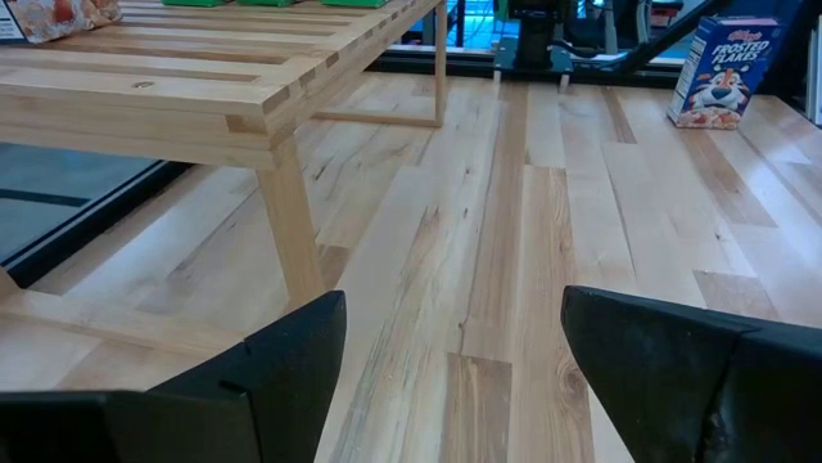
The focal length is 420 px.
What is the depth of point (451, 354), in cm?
26.9
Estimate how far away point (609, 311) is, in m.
0.083
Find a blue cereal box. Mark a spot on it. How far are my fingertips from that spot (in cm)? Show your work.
Where the fingertips would meet: at (453, 308), depth ≈ 11.0 cm
Blue cereal box: at (735, 45), depth ≈ 47.4 cm
Ahead = object depth - fingertip depth = 47.4 - 11.0 = 36.4 cm
Right of the fingertips ≈ 35.9 cm
Down from the fingertips ≈ -23.8 cm
Distance = √(ahead² + right² + down²) = √(36.4² + 35.9² + (-23.8)²) = 56.4 cm
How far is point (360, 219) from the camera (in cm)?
38.8
